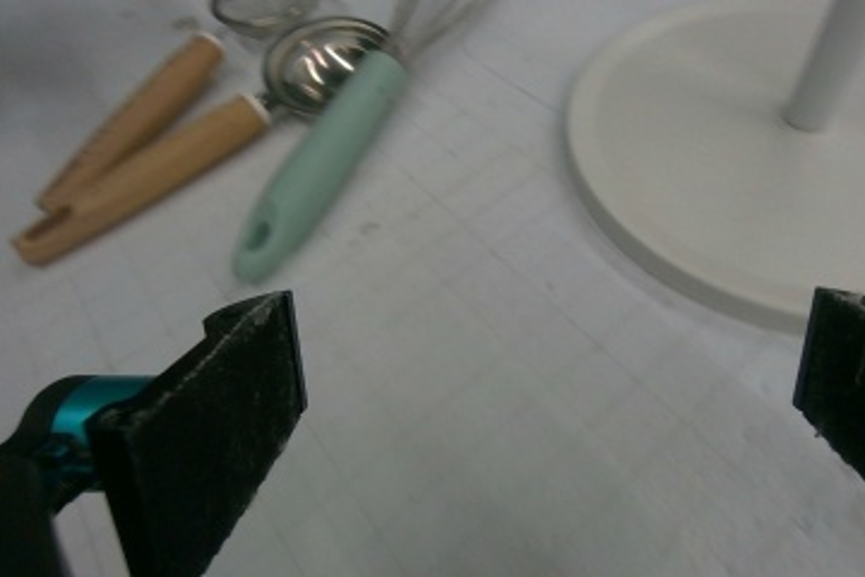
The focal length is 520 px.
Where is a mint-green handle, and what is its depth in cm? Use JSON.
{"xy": [311, 179], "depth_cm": 21.9}
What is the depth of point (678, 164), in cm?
22.0
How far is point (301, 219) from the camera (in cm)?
21.6
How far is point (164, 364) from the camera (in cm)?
19.8
